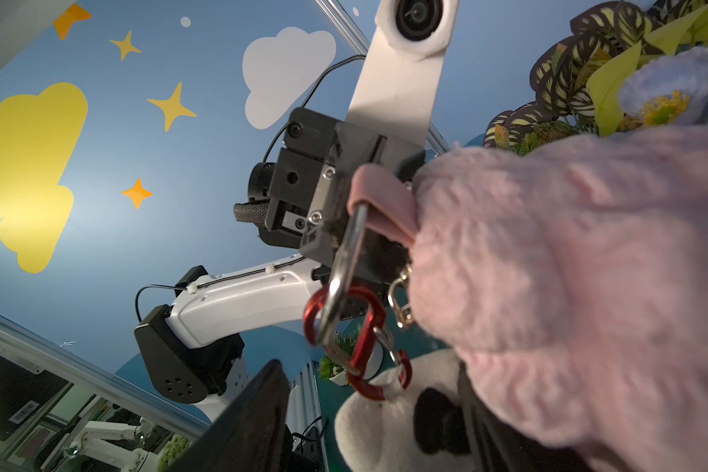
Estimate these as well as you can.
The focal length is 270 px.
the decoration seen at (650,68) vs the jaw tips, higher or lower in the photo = higher
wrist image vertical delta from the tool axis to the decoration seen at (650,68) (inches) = 4 up
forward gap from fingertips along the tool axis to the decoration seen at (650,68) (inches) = 6
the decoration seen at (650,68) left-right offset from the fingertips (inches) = 7 right
